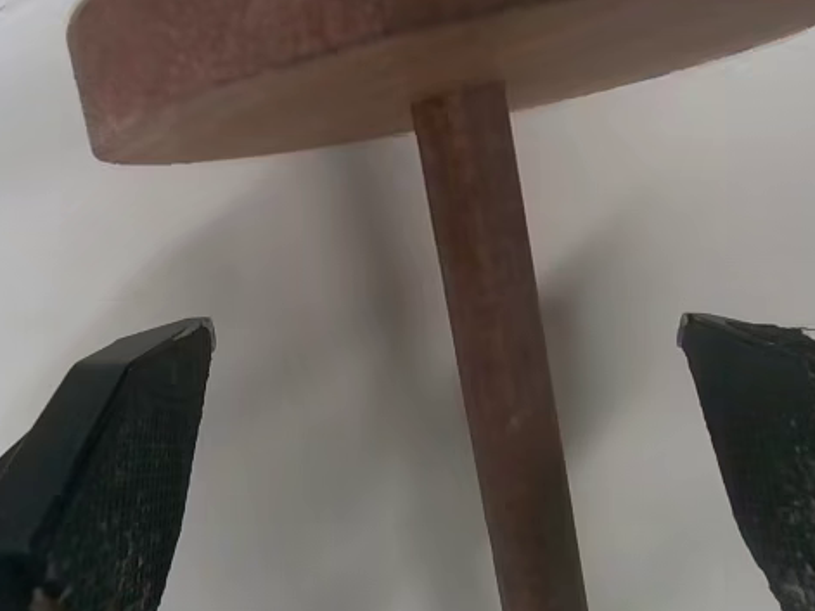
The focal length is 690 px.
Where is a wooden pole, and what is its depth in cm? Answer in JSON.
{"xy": [464, 127], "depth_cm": 8.9}
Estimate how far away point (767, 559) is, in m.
0.079
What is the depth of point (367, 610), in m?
0.129
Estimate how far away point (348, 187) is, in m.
0.138
